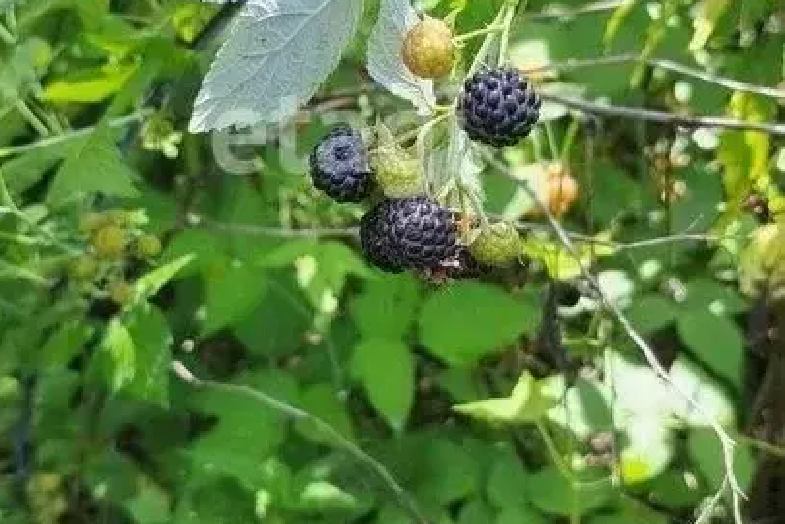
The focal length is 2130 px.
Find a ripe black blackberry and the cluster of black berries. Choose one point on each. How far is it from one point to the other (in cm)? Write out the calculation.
Ripe black blackberry: at (408, 235), depth ≈ 34.0 cm
Cluster of black berries: at (419, 214), depth ≈ 34.0 cm
Gap across the image ≈ 0.4 cm
Depth gap = 34.0 − 34.0 = 0.0 cm
Distance = √(gap across the image² + depth gap²) = √(0.4² + 0.0²) = 0.4 cm
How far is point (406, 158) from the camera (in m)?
0.348
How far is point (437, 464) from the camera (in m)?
0.587
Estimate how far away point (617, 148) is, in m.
0.665
